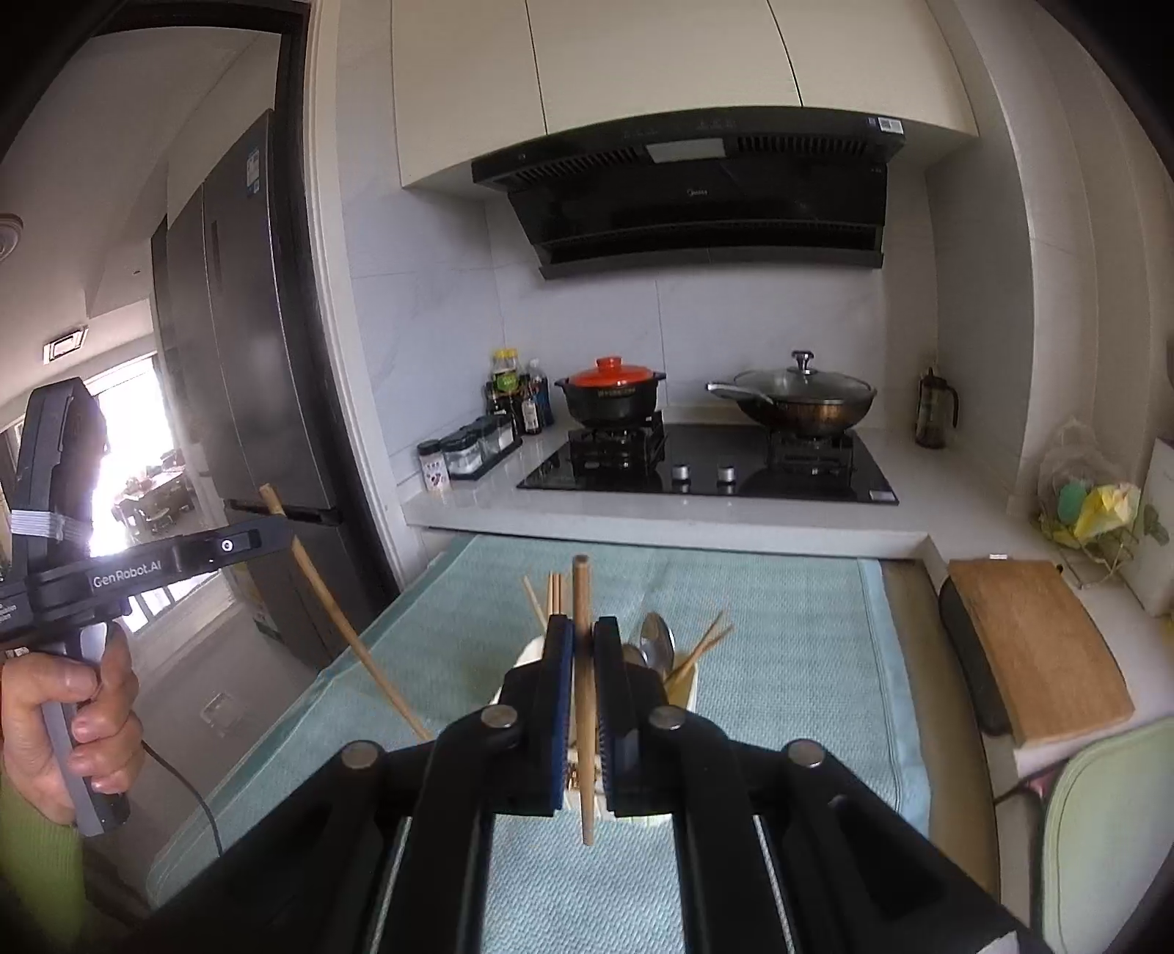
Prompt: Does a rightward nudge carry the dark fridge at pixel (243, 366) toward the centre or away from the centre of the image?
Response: Toward the centre.

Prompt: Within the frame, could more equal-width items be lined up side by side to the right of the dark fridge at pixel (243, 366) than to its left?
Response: Yes.

